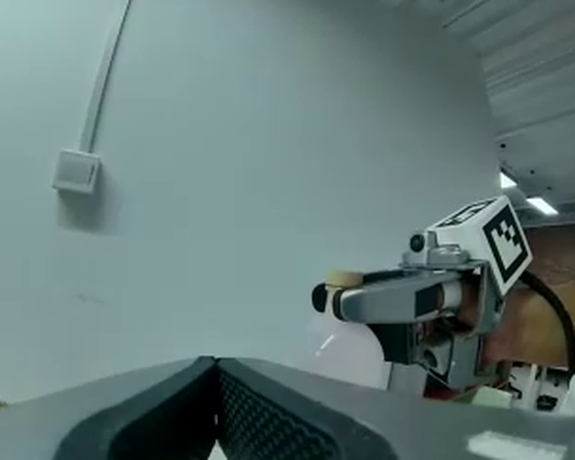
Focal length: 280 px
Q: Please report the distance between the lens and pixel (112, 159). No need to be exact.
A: It's about 57 cm away.
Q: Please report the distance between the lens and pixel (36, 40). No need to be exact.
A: It's about 47 cm away.
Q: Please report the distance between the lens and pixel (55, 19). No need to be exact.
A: It's about 49 cm away.
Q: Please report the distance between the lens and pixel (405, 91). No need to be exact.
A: It's about 117 cm away.
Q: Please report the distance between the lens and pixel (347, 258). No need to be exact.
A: It's about 92 cm away.
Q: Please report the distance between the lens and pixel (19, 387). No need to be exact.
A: It's about 42 cm away.
